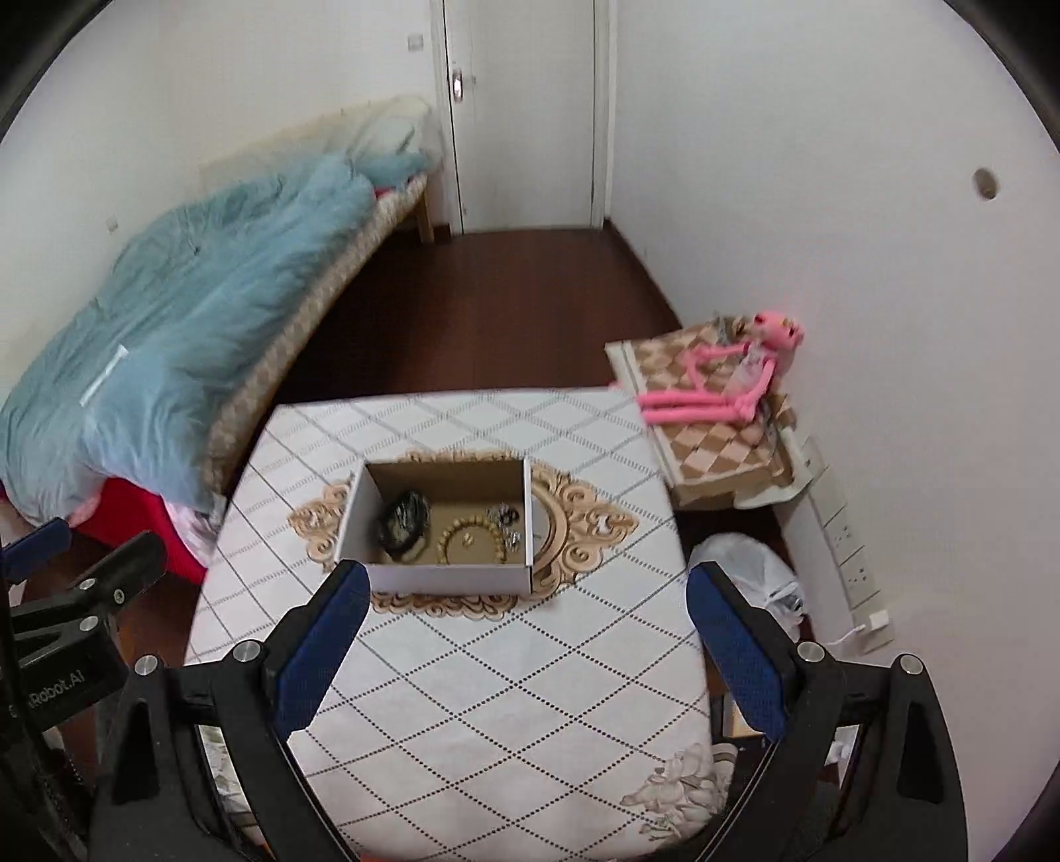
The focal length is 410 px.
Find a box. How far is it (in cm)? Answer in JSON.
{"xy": [458, 489], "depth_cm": 44.8}
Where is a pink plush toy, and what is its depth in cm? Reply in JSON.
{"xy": [767, 354], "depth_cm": 74.0}
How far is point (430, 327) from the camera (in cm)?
152.7
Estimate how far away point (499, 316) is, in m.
1.56
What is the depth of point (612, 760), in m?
0.28
